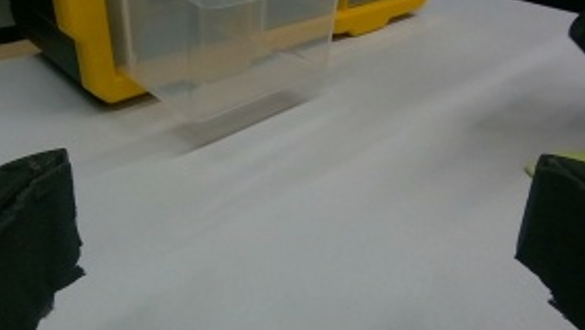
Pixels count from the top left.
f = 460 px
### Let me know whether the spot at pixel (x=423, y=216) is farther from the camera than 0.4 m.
no

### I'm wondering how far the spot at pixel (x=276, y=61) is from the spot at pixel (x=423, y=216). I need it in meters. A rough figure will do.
Going straight from the spot at pixel (x=423, y=216) to the spot at pixel (x=276, y=61) covers 0.12 m.

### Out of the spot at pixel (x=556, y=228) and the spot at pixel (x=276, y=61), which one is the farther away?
Of the spot at pixel (x=556, y=228) and the spot at pixel (x=276, y=61), the camera is farther from the spot at pixel (x=276, y=61).

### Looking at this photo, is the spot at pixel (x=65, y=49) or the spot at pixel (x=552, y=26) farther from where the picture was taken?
Comparing the spot at pixel (x=65, y=49) with the spot at pixel (x=552, y=26), the object at greater depth is the spot at pixel (x=552, y=26).

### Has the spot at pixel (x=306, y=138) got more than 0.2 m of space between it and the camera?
yes

